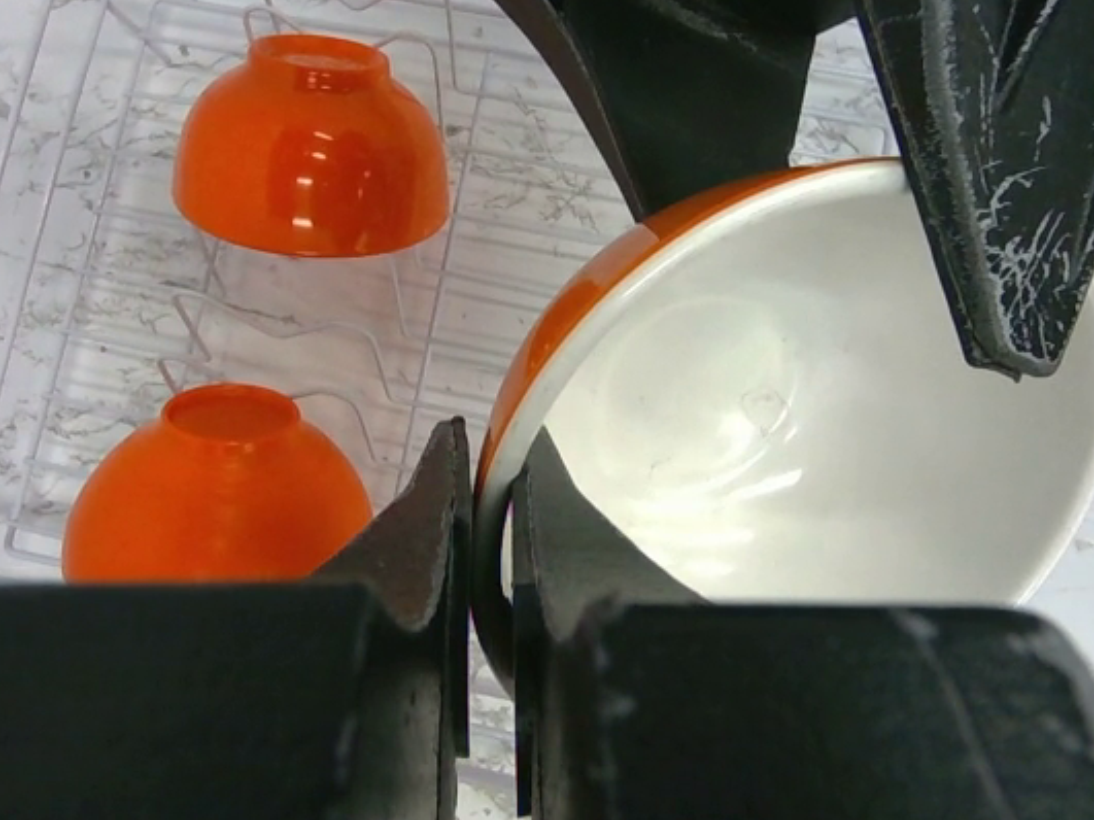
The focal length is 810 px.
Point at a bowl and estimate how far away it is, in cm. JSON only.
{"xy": [310, 155], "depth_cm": 28.5}
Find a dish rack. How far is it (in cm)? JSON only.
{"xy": [44, 303], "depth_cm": 40.0}
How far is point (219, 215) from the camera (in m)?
0.288
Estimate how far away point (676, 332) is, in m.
0.159
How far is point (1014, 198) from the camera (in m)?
0.103
